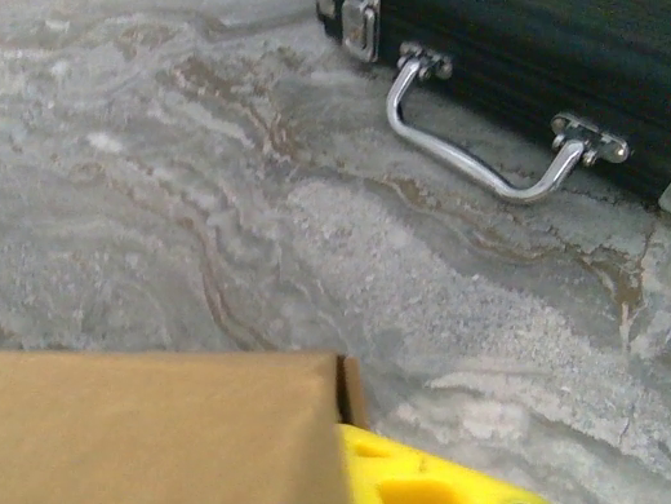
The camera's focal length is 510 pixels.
### Which side of centre would the metal handle at 581,141 appear on in a copy of this photo wrongly mirrored left-to-right once, right or left?
left

### If the metal handle at 581,141 were slid straight up to the top edge of the photo, would it still be in the right half?
yes

